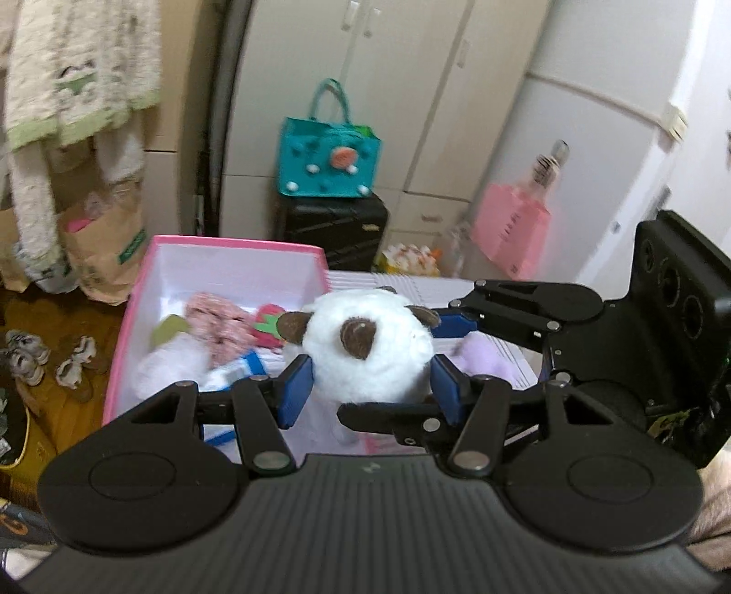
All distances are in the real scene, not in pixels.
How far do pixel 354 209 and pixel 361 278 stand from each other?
521 millimetres

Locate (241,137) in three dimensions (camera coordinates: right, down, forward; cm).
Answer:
(-39.9, -45.6, 95.3)

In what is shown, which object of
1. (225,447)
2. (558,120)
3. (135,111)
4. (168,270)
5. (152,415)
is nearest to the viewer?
(152,415)

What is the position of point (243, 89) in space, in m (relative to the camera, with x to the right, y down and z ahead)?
(-0.375, -0.577, 0.851)

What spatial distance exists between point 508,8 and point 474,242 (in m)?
0.95

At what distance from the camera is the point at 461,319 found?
193mm

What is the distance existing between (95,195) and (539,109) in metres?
1.59

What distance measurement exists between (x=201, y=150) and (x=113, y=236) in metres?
0.53

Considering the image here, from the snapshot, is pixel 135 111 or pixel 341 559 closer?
pixel 341 559

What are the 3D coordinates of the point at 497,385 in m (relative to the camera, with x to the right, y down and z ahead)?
(0.041, 0.033, 0.101)

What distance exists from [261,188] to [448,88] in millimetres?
746

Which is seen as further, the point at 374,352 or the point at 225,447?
the point at 225,447

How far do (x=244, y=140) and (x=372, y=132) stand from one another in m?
0.41

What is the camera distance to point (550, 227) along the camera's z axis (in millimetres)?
1018

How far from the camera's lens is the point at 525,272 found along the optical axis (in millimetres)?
1073

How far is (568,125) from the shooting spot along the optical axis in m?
0.93

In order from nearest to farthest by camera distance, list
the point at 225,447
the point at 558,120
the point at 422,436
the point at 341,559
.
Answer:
the point at 341,559, the point at 422,436, the point at 225,447, the point at 558,120

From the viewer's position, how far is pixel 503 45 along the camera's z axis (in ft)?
3.17

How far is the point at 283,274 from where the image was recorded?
16.46 inches

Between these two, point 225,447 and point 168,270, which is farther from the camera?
point 168,270

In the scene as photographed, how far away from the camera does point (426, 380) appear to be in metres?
0.15

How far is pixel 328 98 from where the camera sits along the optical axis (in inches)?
37.88

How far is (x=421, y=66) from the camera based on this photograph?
3.179 feet
